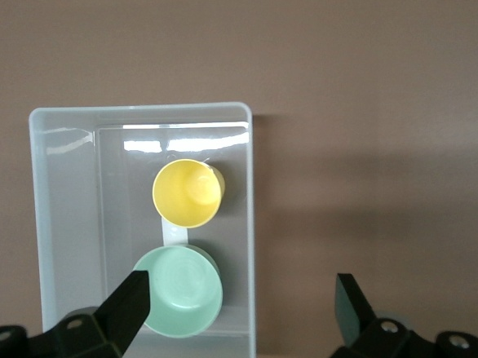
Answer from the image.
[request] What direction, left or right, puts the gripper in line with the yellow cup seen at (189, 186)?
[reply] left
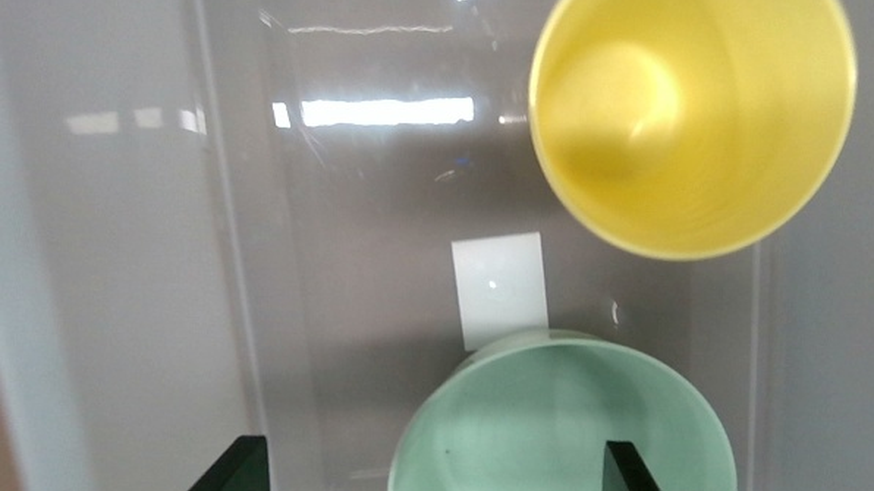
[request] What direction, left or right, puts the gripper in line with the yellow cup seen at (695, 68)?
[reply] right
